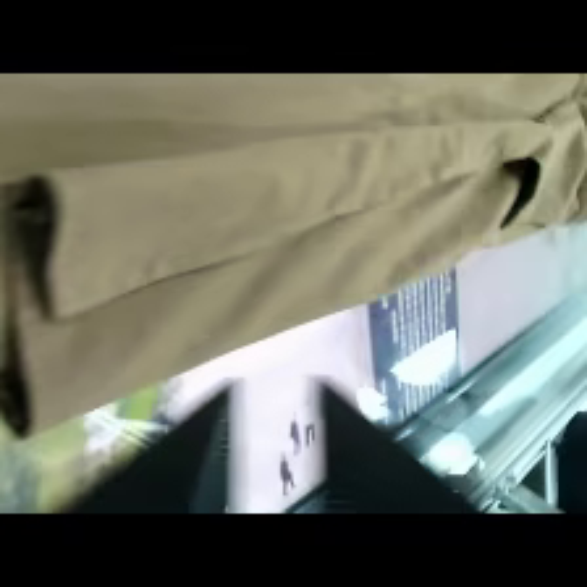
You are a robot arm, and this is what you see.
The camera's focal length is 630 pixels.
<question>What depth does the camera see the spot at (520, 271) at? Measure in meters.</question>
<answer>0.668 m</answer>
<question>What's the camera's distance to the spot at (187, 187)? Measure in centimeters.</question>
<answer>30.7 cm</answer>
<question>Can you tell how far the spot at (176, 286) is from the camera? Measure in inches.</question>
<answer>13.4 in</answer>
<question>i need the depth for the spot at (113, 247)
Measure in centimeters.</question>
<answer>29.1 cm</answer>
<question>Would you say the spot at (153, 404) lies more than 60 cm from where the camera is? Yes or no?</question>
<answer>no</answer>
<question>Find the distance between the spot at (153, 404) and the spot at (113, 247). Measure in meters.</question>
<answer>0.109 m</answer>
